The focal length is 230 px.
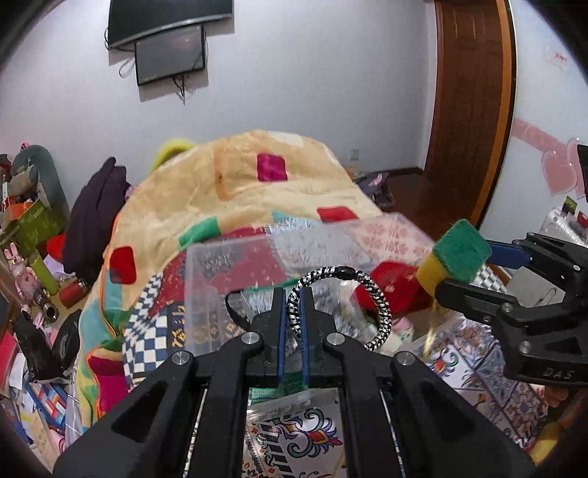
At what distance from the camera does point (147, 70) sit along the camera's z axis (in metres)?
0.759

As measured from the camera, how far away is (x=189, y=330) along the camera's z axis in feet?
0.430

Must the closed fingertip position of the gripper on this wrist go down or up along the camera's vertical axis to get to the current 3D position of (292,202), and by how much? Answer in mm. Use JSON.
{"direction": "up", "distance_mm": 116}

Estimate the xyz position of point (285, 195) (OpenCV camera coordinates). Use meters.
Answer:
(-0.022, -0.102, 0.536)

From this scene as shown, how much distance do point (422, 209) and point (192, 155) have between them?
1603mm

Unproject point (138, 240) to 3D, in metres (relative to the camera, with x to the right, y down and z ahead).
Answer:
(-0.374, 0.007, 0.448)

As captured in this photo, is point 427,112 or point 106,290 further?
point 427,112

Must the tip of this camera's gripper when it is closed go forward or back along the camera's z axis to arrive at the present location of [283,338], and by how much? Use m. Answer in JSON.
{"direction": "back", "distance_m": 0.049}

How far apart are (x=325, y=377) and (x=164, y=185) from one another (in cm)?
63.5

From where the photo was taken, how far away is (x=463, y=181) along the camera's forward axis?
4.967ft

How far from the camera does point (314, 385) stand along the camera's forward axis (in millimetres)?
66

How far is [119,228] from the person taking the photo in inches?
18.46

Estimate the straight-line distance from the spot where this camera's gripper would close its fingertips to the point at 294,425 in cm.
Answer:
12.1

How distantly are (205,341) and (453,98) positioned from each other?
2.262 meters

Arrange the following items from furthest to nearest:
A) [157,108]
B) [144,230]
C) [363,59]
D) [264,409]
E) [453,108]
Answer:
1. [453,108]
2. [363,59]
3. [157,108]
4. [144,230]
5. [264,409]

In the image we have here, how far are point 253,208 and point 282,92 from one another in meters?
1.143

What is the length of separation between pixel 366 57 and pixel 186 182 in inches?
62.18

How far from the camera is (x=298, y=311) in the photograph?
114 mm

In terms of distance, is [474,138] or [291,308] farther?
[474,138]

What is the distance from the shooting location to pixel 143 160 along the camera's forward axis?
111.1cm

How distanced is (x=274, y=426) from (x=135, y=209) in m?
0.613

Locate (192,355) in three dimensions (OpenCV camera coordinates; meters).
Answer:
(-0.036, 0.042, 0.067)

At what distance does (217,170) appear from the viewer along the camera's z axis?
556mm

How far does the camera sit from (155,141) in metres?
1.083

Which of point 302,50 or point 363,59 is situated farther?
point 363,59

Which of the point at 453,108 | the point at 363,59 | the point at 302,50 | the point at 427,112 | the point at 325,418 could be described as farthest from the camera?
the point at 427,112

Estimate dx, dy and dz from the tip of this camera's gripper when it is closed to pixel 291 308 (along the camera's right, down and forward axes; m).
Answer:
(-0.001, 0.003, -0.014)
